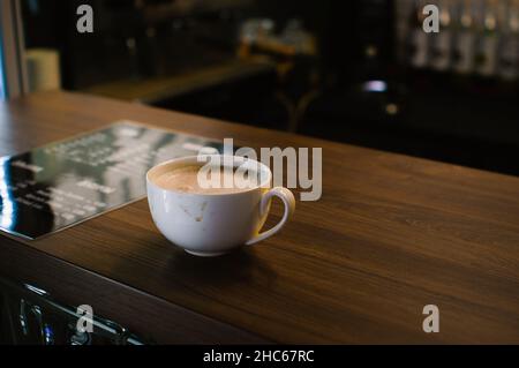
<question>How far is the cup handle from me, looking through this camera?
A. 42 centimeters
B. 175 centimeters
C. 86 centimeters
D. 357 centimeters</question>
<answer>C. 86 centimeters</answer>
<question>How far is the white coffee cup from me, looking through this camera?
A. 166 centimeters
B. 330 centimeters
C. 83 centimeters</question>
<answer>C. 83 centimeters</answer>
<question>How far is pixel (423, 180) from me, looking through this camera?
A. 11 centimeters
B. 50 centimeters
C. 105 centimeters
D. 23 centimeters</question>
<answer>C. 105 centimeters</answer>
<question>How far is pixel (262, 151) from me, looking through this camera?
A. 113 centimeters
B. 50 centimeters
C. 75 centimeters
D. 171 centimeters</question>
<answer>A. 113 centimeters</answer>
<question>How far is pixel (207, 184) from me, looking through this camera?
A. 87 centimeters
B. 172 centimeters</question>
<answer>A. 87 centimeters</answer>
<question>How far is pixel (293, 303) from me, looking through this camera?
A. 80 centimeters
B. 39 centimeters</question>
<answer>A. 80 centimeters</answer>
<question>Between the cup handle at pixel (265, 207) and the white coffee cup at pixel (215, 211), what's the distance?
A. 3 centimeters
B. 5 centimeters</question>
<answer>B. 5 centimeters</answer>
